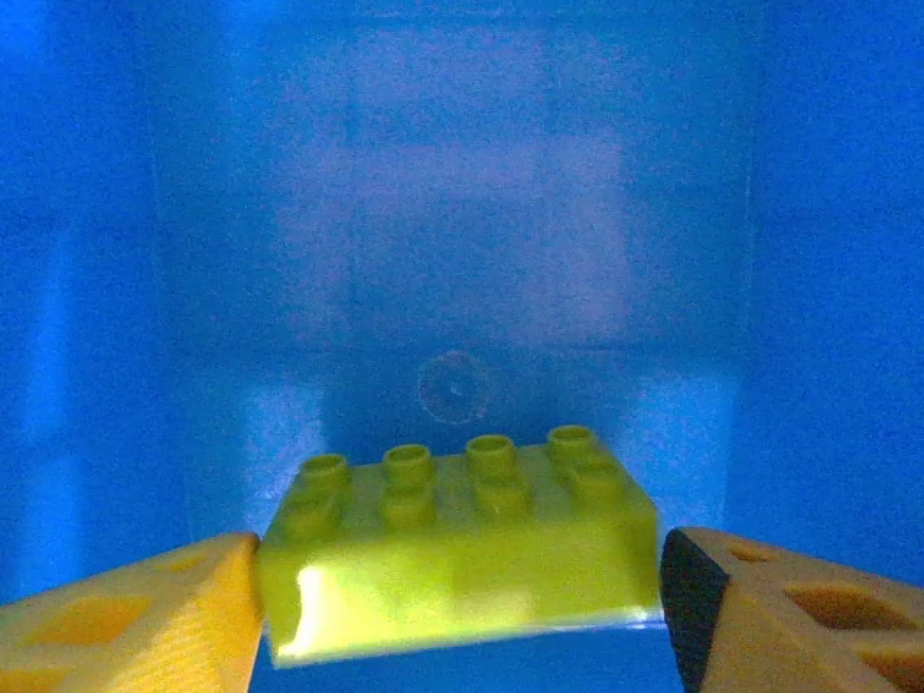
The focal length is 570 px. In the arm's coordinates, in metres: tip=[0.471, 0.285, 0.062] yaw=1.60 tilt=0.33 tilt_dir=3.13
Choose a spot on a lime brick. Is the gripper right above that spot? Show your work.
Lime brick: pixel (458, 556)
Where the gripper would land: (464, 562)
Gap right in the image ≈ -0.002 m
Gap up in the image ≈ 0.004 m
Image right, in the arm's axes = (cos(yaw), sin(yaw)) = (cos(1.60), sin(1.60)) = (-0.029, 1.000)
Image up, in the arm's axes = (-sin(yaw), cos(yaw)) = (-1.000, -0.029)
Move = gap right * image right + gap up * image up = -0.002 * (-0.029, 1.000) + 0.004 * (-1.000, -0.029) = (-0.004, -0.002) m
Target = tip + move = (0.471, 0.285) + (-0.004, -0.002) = (0.467, 0.283) m
Length of the move = sqrt((-0.004)^2 + (-0.002)^2) = 0.004 m
Lined up (within 0.02 m)? 0.004 < 0.02, so yes
